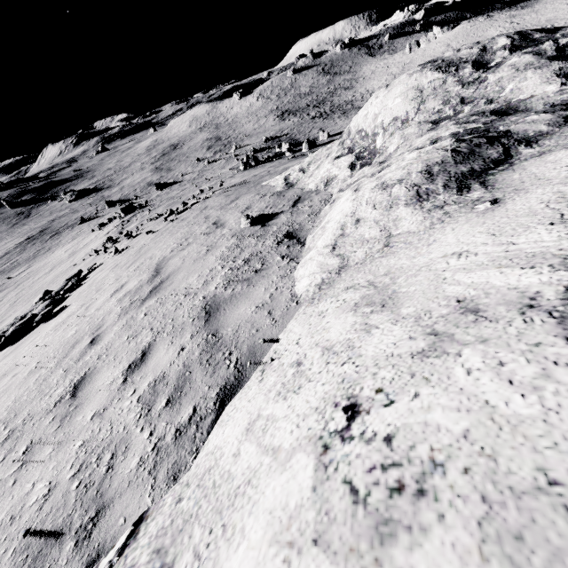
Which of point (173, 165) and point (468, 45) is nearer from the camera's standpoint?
point (468, 45)

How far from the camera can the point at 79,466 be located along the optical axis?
276cm

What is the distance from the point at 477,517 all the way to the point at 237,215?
8262 millimetres

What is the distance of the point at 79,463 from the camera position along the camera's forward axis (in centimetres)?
279

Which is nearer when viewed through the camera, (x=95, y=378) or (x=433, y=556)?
(x=433, y=556)

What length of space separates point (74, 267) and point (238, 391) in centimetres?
2479

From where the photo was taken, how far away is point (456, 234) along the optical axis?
268 centimetres

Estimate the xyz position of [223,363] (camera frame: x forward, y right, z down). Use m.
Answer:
(3.08, -0.66, 0.86)

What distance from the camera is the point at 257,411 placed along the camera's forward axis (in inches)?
86.2

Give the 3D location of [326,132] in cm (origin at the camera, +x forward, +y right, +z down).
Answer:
(3753, 557, -2000)

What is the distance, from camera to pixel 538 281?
1.68 metres

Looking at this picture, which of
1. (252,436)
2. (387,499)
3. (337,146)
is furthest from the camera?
(337,146)

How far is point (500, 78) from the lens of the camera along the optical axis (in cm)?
523

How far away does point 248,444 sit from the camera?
76.1 inches

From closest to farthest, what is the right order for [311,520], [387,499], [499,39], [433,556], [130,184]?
[433,556] → [387,499] → [311,520] → [499,39] → [130,184]

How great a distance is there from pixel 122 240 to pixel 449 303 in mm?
21424

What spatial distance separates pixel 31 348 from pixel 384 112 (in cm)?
1039

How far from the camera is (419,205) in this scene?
11.3 feet

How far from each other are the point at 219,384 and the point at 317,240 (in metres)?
2.48

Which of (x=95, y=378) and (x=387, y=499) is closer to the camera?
(x=387, y=499)

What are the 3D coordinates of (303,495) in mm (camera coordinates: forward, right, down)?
(1334, 94, 994)

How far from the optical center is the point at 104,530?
2.12 metres

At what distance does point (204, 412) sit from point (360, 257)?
2.35 meters
